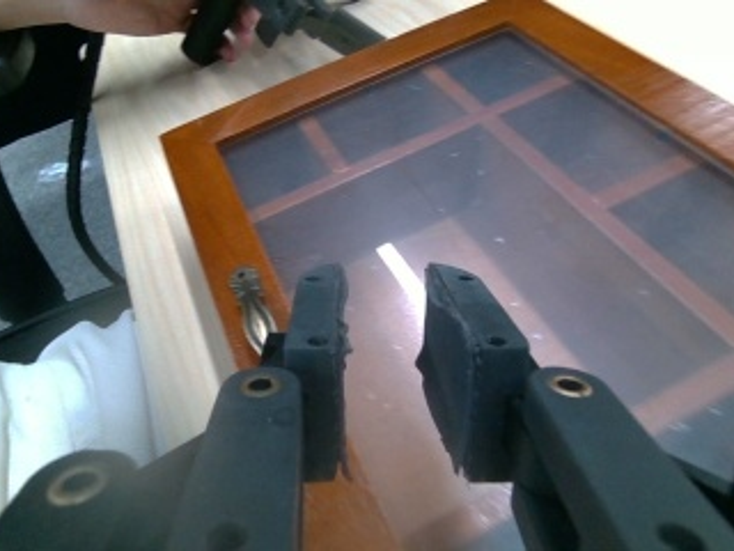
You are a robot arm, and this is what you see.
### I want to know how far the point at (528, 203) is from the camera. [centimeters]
It's roughly 18.6 cm from the lens.

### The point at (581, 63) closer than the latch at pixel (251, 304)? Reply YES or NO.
NO.

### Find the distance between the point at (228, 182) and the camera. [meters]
Maybe 0.204 m.

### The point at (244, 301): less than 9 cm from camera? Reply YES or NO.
NO.

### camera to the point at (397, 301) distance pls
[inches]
The camera is 6.6 in from the point at (397, 301).

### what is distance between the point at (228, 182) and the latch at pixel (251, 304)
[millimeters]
Approximately 66 mm.

